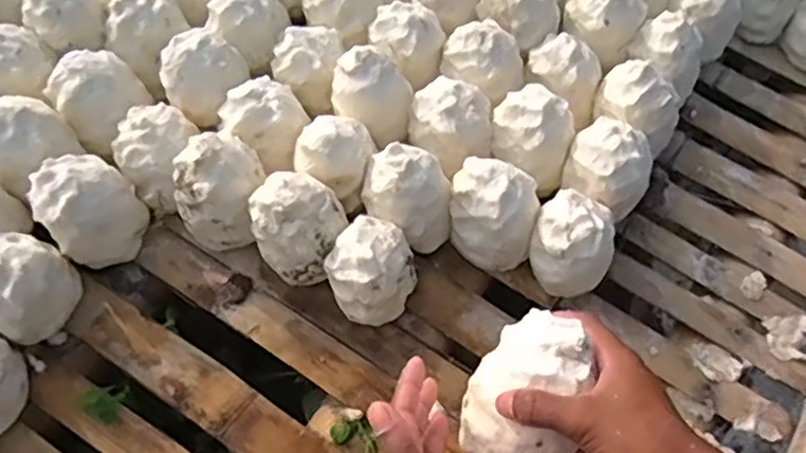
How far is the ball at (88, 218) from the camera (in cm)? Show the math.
Endpoints: (32, 212), (149, 212)
True size ~ 11.1 cm
Size in pixels = 149 - 32 = 117 px
Focal length ~ 690 px
Distance from the camera = focal length * true size / size in pixels = 690 * 11.1 / 117 = 65.5 cm
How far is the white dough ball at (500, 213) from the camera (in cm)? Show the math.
Endpoints: (493, 158), (493, 271)
True size ~ 11.1 cm
Size in pixels = 271 - 158 = 113 px
Distance from the camera = focal length * true size / size in pixels = 690 * 11.1 / 113 = 67.8 cm
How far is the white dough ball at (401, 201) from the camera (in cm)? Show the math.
Endpoints: (413, 146), (414, 250)
True size ~ 9.9 cm
Size in pixels = sqrt((414 - 413)**2 + (250 - 146)**2) = 104 px
Distance from the camera = focal length * true size / size in pixels = 690 * 9.9 / 104 = 65.7 cm
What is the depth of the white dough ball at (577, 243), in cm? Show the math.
Endpoints: (571, 188), (571, 297)
True size ~ 10.6 cm
Size in pixels = 297 - 188 = 109 px
Distance from the camera = focal length * true size / size in pixels = 690 * 10.6 / 109 = 67.1 cm
